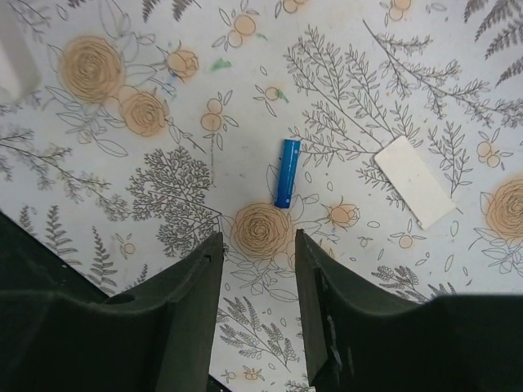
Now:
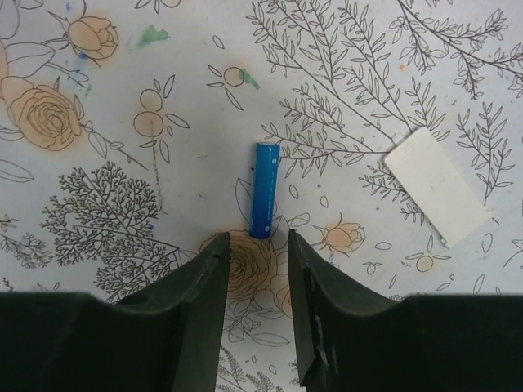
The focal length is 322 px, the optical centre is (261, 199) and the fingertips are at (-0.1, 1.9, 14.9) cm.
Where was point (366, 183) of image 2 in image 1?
[361, 174]
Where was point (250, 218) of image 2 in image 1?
[275, 193]
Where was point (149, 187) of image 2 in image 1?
[205, 166]
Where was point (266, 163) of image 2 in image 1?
[290, 153]
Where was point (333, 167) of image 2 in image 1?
[337, 161]
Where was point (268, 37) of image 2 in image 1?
[297, 69]
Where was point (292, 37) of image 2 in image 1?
[312, 70]
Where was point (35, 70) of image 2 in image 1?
[141, 82]
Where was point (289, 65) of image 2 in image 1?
[310, 88]
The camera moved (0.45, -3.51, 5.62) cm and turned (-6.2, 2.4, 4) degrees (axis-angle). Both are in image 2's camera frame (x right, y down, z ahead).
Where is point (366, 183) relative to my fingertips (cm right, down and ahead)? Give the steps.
Match in image 1: (361, 174)
Lens distortion: small
Corrected for the turn = (361, 174) rotated by (6.2, -2.4, -4) degrees = (345, 133)
Shift in y = 133 - 183 = -50 px
Pixels from centre = 133 - 199 = -66 px
Depth = (focal length * move down - pixels from centre * move ahead) / shift = (322 * (-3.51) - (-66) * 5.62) / (-50) = (-1130.22 - (-370.92)) / (-50) = -759.3 / (-50) = 15.2 cm
Right of the camera = (x - centre x) * depth / focal length = (366 - 261) * 15.2 / 322 = 5.0 cm
Down from the camera = (y - centre y) * depth / focal length = (183 - 199) * 15.2 / 322 = -0.8 cm
Offset = (right, down, depth) - fingertips = (5.0, -0.8, 15.2) - (-0.1, 1.9, 14.9) = (5.1, -2.7, 0.3) cm
Between the fingers? no
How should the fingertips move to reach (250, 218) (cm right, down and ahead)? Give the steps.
Match in image 1: (275, 193)
Lens distortion: small
Corrected for the turn = (275, 193) rotated by (6.2, -2.4, -4) degrees = (260, 157)
Shift in y = 157 - 218 = -61 px
Pixels from centre = 157 - 199 = -42 px
Depth = (focal length * move down - pixels from centre * move ahead) / shift = (322 * (-3.51) - (-42) * 5.62) / (-61) = (-1130.22 - (-236.04)) / (-61) = -894.18 / (-61) = 14.7 cm
Right of the camera = (x - centre x) * depth / focal length = (250 - 261) * 14.7 / 322 = -0.5 cm
Down from the camera = (y - centre y) * depth / focal length = (218 - 199) * 14.7 / 322 = 0.9 cm
Offset = (right, down, depth) - fingertips = (-0.5, 0.9, 14.7) - (-0.1, 1.9, 14.9) = (-0.4, -1.0, -0.2) cm
Between the fingers? maybe
